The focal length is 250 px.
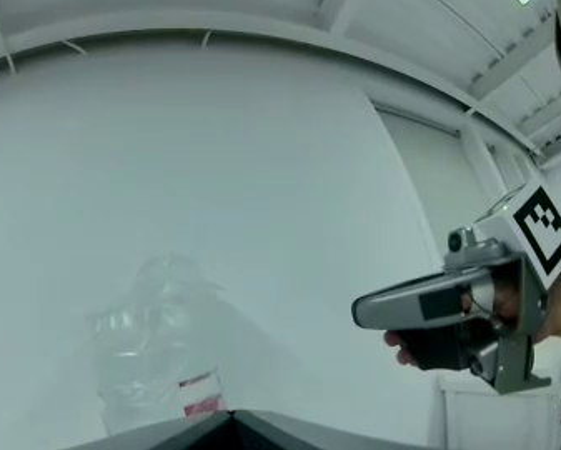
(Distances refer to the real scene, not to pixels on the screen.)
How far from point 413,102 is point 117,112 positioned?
6.551 ft

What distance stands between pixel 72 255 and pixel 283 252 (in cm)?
73.1

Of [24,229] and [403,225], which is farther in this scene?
[403,225]

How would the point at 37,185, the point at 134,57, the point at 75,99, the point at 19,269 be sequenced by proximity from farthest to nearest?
the point at 134,57 → the point at 75,99 → the point at 37,185 → the point at 19,269

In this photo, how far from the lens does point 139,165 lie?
84.8 centimetres

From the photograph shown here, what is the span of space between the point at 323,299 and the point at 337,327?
0.374ft

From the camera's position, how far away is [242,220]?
901mm

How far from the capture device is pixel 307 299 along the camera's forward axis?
34.21 inches

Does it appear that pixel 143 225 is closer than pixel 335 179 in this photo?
Yes

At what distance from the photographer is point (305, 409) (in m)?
0.71

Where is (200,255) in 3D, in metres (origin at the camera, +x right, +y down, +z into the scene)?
(-0.259, 0.097, 0.791)

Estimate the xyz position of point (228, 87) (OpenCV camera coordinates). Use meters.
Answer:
(-0.221, -0.674, 1.179)

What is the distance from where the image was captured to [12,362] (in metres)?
0.42

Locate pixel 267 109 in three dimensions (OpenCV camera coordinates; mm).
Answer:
(-48, -550, 1195)

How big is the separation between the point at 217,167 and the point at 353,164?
656mm

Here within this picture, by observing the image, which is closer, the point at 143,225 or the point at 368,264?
the point at 143,225

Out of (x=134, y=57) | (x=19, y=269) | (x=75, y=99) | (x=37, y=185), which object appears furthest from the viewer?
(x=134, y=57)

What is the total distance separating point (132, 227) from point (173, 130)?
17.88 inches

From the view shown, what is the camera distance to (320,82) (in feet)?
4.80

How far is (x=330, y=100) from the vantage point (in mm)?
1409

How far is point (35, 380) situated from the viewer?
428 mm

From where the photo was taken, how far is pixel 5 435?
0.30 meters

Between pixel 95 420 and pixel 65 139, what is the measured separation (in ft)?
3.47
